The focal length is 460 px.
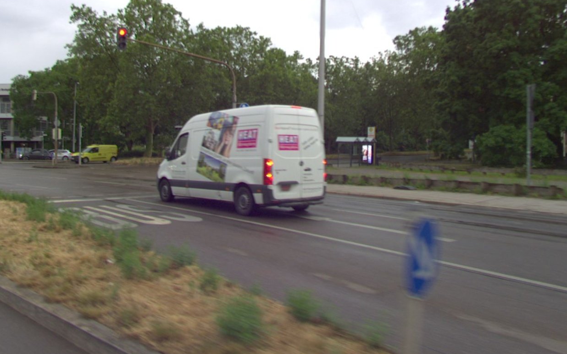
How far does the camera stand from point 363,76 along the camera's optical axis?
249 ft

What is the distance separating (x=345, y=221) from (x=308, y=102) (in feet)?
158

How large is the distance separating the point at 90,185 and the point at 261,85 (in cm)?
2837

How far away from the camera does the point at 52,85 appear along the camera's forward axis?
5889cm

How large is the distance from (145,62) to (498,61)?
26574 millimetres

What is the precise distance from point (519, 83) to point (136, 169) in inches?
1190

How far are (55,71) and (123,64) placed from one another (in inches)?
1305

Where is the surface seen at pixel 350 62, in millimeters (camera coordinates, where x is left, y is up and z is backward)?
(-10734, 17974, -73442)

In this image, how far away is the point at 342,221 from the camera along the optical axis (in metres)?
10.7

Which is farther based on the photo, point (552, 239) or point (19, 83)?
point (19, 83)

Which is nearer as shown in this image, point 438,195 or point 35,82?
point 438,195

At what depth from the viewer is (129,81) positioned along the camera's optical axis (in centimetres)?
3639

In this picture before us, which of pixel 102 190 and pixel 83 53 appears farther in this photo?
pixel 83 53

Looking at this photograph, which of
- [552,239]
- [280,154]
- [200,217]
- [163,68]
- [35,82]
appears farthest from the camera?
[35,82]

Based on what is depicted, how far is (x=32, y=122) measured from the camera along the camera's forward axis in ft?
195

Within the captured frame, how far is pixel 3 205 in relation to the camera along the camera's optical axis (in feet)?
35.8

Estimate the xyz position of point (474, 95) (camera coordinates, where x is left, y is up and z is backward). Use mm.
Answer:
(-14122, 5927, -34882)

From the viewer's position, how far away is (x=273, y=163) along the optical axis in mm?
10235

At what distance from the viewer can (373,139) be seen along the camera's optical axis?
48.7 metres

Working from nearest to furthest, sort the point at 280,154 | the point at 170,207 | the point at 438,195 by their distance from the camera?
the point at 280,154
the point at 170,207
the point at 438,195

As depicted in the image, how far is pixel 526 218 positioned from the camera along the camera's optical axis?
38.0ft

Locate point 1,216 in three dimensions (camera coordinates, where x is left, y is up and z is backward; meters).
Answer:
(6.03, -0.83, -9.44)

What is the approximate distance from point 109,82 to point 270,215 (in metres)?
31.9
